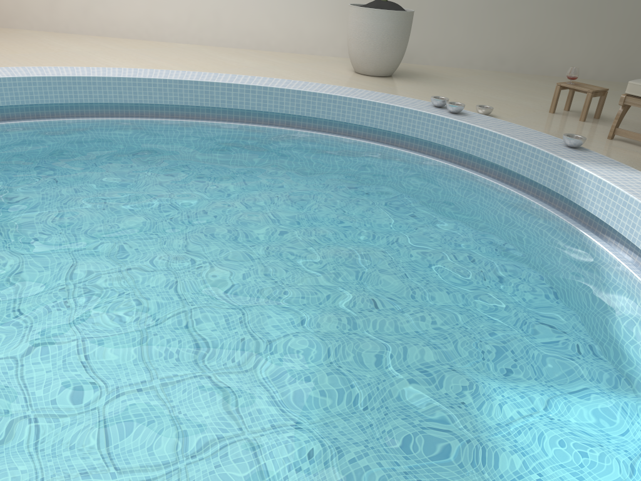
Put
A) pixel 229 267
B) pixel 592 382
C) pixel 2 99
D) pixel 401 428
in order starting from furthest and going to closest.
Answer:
pixel 2 99, pixel 229 267, pixel 592 382, pixel 401 428

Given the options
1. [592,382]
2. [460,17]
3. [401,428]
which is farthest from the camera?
[460,17]

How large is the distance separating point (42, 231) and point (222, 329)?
1.17m

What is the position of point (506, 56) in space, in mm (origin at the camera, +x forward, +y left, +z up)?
(6668, -2237, 2207)

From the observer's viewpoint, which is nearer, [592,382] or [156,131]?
[592,382]

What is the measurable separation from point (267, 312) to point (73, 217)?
126cm

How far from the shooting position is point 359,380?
74.0 inches

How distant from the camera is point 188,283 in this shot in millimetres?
2336

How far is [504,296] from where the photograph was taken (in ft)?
8.08

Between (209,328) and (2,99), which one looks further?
(2,99)

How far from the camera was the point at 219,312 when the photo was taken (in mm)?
2168

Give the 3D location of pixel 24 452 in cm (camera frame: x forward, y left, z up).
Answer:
(150, 80, -57)

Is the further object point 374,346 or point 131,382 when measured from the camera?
point 374,346

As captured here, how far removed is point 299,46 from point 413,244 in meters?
4.45

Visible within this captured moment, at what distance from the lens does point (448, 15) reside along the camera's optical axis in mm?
6450

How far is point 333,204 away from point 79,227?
4.49ft

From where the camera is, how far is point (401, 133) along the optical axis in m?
4.26

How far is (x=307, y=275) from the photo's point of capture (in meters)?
2.48

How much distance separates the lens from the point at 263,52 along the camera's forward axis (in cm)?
650

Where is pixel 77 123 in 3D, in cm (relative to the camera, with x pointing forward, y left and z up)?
(423, 185, 89)

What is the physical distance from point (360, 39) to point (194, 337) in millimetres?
4254

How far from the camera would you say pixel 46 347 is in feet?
6.22

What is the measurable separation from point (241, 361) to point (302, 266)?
725mm
